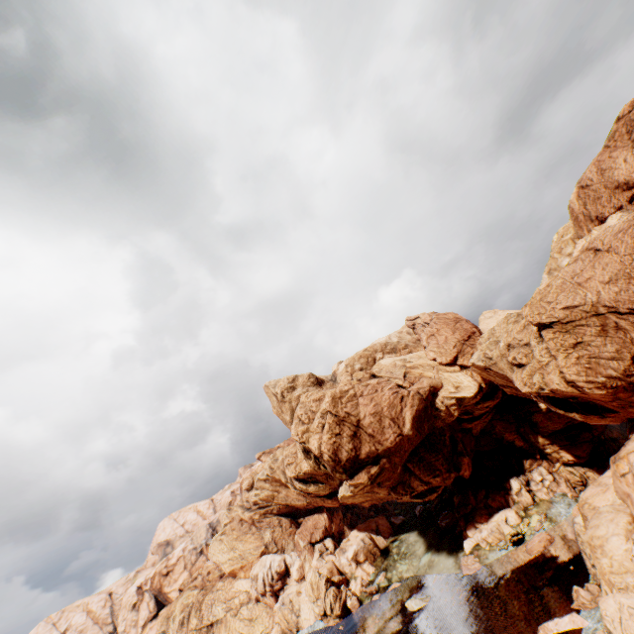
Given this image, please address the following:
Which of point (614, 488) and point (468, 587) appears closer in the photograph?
point (614, 488)

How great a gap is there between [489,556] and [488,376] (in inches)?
1092

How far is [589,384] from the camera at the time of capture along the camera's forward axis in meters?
28.2

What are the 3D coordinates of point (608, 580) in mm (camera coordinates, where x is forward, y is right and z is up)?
(23094, 21253, -19161)

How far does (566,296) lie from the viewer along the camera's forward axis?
3062 centimetres

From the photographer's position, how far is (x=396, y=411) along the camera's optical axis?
5009cm

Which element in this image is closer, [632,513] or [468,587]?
[632,513]

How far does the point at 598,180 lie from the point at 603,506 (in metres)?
34.7

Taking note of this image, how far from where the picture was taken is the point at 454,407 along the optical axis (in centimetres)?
5356

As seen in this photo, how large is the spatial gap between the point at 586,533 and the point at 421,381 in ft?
104

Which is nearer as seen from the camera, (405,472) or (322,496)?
(405,472)

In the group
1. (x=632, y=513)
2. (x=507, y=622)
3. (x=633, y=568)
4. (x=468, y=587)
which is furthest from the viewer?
(x=468, y=587)

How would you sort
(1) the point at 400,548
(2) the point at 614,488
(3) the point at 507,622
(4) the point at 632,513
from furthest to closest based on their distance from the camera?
(1) the point at 400,548 > (3) the point at 507,622 > (2) the point at 614,488 > (4) the point at 632,513

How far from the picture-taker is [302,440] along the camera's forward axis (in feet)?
175

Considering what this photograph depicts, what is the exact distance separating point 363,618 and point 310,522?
25955 mm

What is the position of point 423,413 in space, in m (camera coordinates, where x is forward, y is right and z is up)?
(52.28, 17.56, -15.93)

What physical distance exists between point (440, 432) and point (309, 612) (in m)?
46.5

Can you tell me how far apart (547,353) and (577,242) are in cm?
1887

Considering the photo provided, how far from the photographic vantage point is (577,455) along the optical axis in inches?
2188

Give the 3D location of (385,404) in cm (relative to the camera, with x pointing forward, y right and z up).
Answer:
(5078, 1103, -1404)

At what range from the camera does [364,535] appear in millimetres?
71875

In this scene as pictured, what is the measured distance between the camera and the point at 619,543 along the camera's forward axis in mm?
22953

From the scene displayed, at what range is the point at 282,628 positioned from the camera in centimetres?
6556
